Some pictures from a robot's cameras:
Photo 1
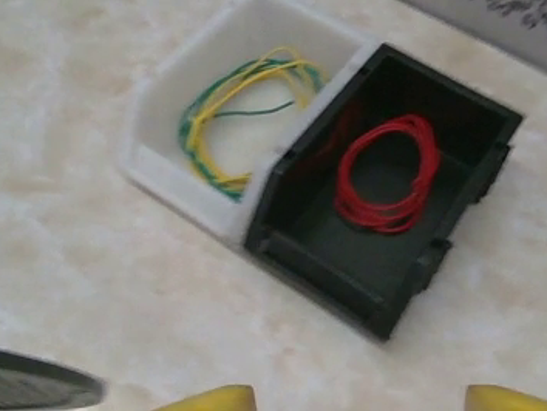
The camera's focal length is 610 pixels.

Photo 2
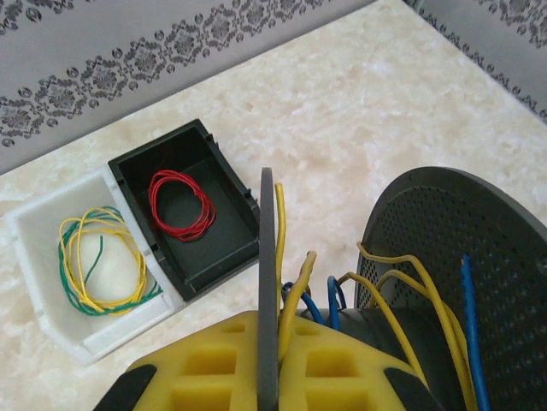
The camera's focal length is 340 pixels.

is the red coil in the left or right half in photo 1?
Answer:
right
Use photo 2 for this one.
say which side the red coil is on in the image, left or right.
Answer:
left
